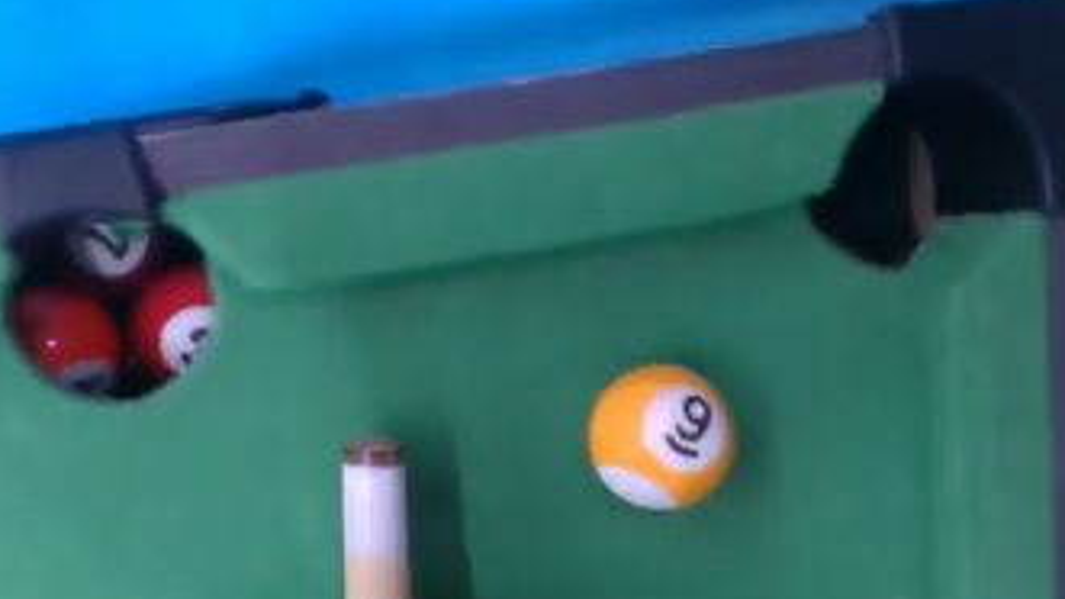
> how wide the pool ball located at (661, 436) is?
I'd say 2.5 cm.
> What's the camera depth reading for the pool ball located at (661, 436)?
That's 25.0 cm.
